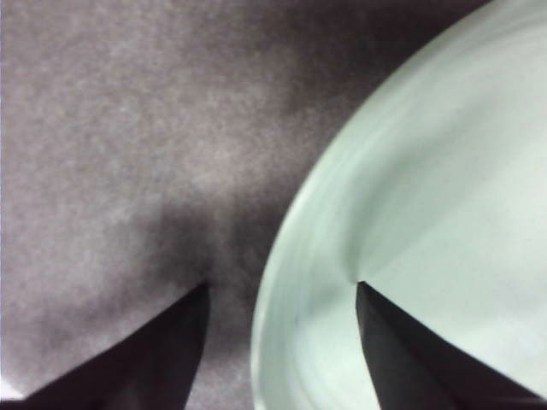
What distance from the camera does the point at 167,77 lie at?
3.86 inches

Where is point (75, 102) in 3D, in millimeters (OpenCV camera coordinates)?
(-51, -25, 96)

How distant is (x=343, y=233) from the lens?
0.115m

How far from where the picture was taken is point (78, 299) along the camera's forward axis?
115mm

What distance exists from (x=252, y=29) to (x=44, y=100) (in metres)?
0.054

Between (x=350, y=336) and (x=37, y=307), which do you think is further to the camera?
(x=350, y=336)

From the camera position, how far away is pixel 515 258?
0.136 metres

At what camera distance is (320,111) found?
0.108 m

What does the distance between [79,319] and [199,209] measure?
0.164ft

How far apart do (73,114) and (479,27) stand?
96 mm

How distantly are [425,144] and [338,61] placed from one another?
34mm

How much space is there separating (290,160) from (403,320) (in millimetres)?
53

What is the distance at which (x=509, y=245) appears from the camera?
13.4cm

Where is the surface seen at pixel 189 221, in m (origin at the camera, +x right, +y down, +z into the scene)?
(-0.027, 0.005, 0.113)

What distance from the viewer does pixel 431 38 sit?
10.8 centimetres

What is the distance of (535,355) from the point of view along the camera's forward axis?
0.157 metres

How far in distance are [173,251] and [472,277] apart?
102 millimetres

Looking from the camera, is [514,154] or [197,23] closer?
[197,23]

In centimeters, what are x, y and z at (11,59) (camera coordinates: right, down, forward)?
(-6.3, -3.4, 9.0)

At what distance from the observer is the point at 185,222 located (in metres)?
0.113
